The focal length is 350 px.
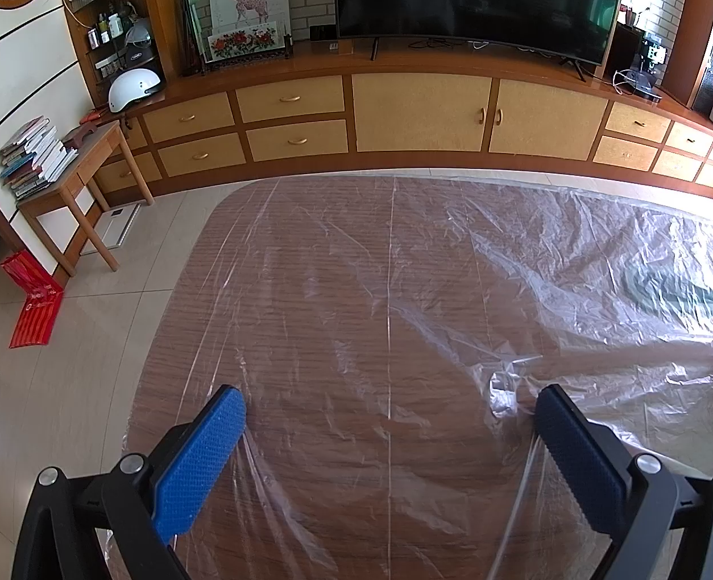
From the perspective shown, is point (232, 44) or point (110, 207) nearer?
point (232, 44)

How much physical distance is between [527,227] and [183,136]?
1.578 m

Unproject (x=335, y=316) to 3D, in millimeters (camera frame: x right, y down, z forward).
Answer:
(-8, 10, 133)

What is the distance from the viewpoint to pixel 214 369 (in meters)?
0.122

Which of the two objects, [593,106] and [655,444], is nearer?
[655,444]

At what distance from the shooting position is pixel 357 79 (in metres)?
1.160

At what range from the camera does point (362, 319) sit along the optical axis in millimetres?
132

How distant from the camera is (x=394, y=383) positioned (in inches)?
4.52

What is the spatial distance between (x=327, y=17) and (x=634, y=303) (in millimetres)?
1830

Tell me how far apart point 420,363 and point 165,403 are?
96 millimetres

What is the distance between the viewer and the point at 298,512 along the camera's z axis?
0.294 feet

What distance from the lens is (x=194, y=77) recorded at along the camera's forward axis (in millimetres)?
1275

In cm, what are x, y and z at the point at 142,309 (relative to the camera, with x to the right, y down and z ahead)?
(-78.9, 6.6, 111.8)

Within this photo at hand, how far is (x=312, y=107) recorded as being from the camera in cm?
125.5

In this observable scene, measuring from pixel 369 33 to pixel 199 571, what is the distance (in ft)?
5.140

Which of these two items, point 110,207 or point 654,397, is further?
point 110,207

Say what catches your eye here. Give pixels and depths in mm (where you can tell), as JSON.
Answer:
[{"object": "tabletop", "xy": [336, 278], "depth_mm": 145}, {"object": "crinkled clear plastic sheet", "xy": [592, 243]}]

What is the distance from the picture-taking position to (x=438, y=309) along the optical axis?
0.132 m
